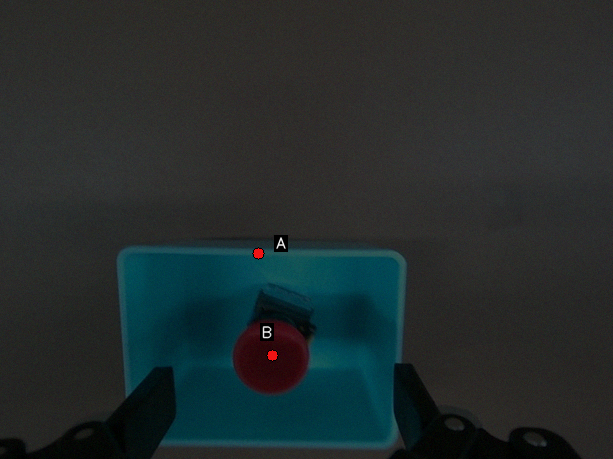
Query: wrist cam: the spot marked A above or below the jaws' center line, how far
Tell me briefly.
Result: I'd say 5.0 cm up.
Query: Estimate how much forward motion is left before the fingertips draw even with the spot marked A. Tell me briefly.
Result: I'd say 2.8 cm.
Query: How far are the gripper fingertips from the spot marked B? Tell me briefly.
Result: 2.0 cm, roughly.
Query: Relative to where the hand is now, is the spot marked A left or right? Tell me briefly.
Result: Left, I think.
